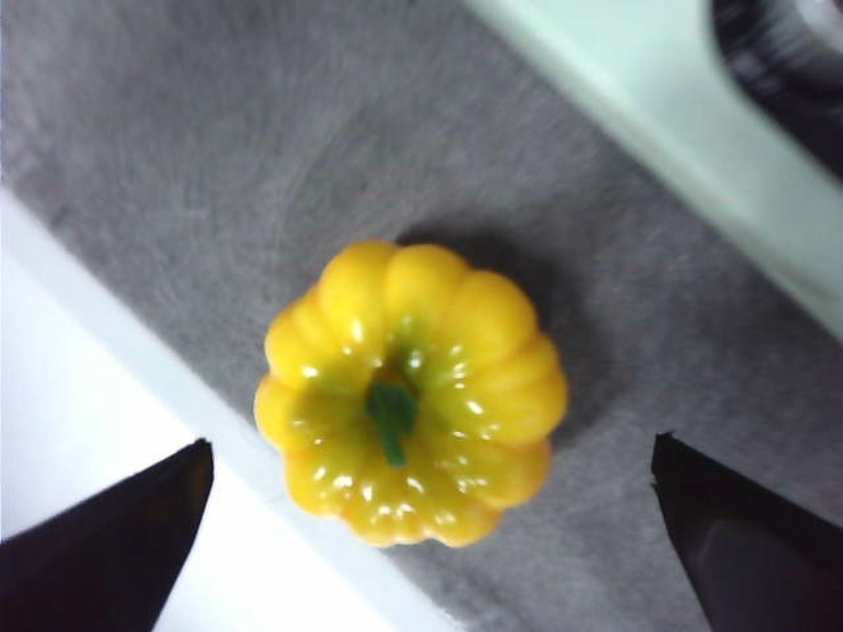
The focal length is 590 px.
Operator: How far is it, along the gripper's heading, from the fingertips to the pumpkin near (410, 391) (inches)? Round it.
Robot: 1 in
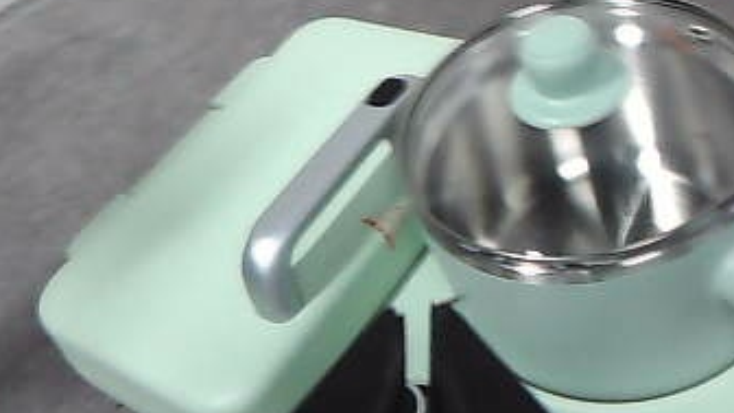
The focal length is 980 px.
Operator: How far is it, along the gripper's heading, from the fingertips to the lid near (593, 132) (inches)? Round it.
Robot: 10 in
